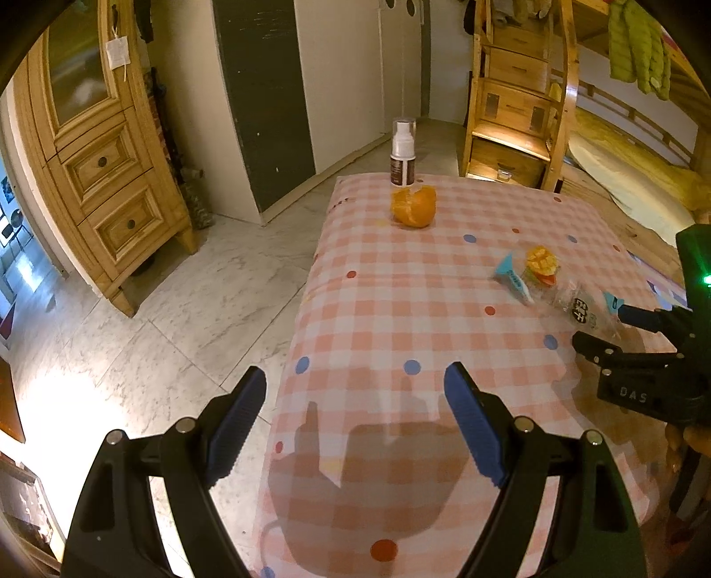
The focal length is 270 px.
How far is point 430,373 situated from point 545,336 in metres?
0.107

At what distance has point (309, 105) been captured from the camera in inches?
36.95

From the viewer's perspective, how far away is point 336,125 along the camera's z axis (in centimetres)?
115.1

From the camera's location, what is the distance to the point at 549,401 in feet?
0.488

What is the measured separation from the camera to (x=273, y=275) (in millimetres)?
864

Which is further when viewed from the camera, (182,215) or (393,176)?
(182,215)

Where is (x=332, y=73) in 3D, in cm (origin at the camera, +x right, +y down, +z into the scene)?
(-10.2, -104.5, 93.7)

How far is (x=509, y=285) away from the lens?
22.0 cm

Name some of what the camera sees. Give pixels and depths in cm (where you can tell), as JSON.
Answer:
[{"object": "wooden cabinet", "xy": [103, 156]}, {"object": "white spray bottle", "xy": [403, 156], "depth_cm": 31.1}, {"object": "bed", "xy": [630, 178]}, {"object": "half-peeled orange", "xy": [413, 209], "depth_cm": 25.8}, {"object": "marble floor", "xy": [177, 311], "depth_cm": 78.6}]

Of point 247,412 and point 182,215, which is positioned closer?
point 247,412

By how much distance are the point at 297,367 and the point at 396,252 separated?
5.44 inches

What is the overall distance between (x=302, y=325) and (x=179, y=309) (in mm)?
793

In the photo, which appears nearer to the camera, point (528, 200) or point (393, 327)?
point (393, 327)

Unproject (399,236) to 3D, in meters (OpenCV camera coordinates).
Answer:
(0.046, -0.065, 0.271)

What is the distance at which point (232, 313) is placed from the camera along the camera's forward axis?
2.534 ft

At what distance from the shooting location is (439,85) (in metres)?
1.871

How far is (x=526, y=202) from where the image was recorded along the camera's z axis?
320 millimetres

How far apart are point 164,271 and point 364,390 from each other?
43.61 inches
